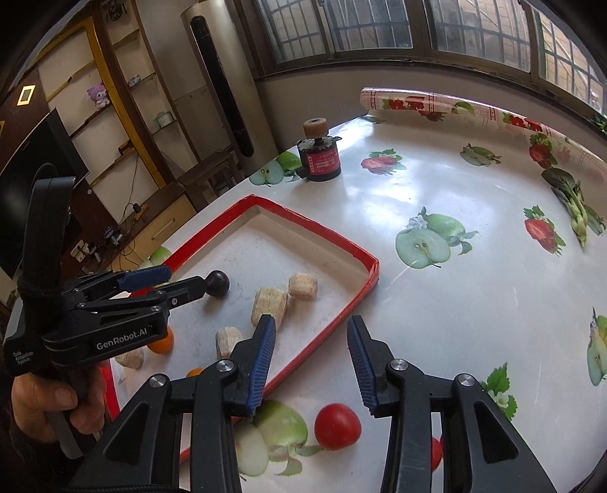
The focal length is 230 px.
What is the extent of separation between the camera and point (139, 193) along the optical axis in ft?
5.105

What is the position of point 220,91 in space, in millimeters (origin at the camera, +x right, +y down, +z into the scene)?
(-675, -1286, 1336)

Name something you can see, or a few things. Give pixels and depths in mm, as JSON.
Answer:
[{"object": "red-rimmed tray", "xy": [374, 266], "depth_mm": 184}, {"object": "red tomato", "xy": [337, 427], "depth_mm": 118}, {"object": "dark plum", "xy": [218, 284], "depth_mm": 224}, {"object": "red label", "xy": [318, 159], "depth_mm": 311}]

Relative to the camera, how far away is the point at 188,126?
1.555 metres

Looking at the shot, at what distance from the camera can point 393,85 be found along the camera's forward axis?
0.980 metres

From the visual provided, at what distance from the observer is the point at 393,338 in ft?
0.567

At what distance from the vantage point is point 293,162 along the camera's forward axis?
14.59 inches

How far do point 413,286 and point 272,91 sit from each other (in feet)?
6.621

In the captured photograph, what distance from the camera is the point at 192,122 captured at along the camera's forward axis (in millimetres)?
1569

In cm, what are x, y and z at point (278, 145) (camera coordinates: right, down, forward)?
(-30.7, -113.5, 208.8)

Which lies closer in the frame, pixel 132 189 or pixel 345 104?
pixel 345 104

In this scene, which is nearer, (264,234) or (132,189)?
(264,234)

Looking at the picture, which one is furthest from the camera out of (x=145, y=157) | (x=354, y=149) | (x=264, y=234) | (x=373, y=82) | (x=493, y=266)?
(x=145, y=157)

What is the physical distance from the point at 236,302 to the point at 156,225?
1.628 meters

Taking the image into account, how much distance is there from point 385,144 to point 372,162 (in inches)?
3.14

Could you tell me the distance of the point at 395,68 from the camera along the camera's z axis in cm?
88.4

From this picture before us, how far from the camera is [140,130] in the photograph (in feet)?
4.105

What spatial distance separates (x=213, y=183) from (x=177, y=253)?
1.941 m
